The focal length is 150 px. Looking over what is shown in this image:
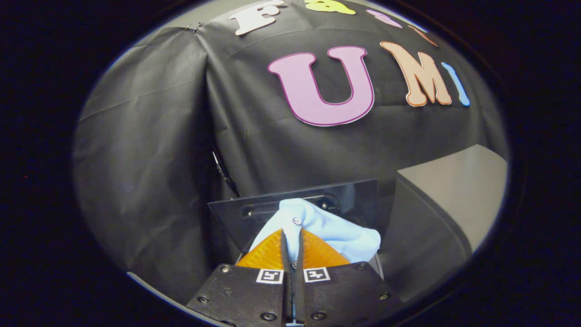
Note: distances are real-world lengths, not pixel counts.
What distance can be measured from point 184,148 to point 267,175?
303mm

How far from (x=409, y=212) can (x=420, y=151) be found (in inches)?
14.80

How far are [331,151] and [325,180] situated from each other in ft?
0.399

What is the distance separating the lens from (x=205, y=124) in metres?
0.393

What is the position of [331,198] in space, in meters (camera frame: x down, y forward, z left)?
(0.058, 0.251, -0.066)

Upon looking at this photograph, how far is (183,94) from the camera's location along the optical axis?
29.6 cm

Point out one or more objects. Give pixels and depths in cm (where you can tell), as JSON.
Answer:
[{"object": "dark raised lid", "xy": [254, 213], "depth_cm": 27.4}, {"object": "pale blue buttoned garment", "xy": [327, 227]}]

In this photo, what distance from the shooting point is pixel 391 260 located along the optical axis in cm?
22.9

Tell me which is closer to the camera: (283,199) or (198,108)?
(283,199)

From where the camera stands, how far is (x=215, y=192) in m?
0.421

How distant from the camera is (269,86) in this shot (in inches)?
15.84

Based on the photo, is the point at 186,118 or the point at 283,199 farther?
the point at 186,118

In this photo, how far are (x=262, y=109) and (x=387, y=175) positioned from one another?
508 mm

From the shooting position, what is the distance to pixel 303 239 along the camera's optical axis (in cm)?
11.4

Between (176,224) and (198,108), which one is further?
(198,108)

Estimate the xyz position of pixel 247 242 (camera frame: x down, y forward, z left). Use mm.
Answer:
(208, 317, 115)

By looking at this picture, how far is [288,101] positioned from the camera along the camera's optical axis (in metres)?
0.418

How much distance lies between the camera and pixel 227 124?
1.403ft
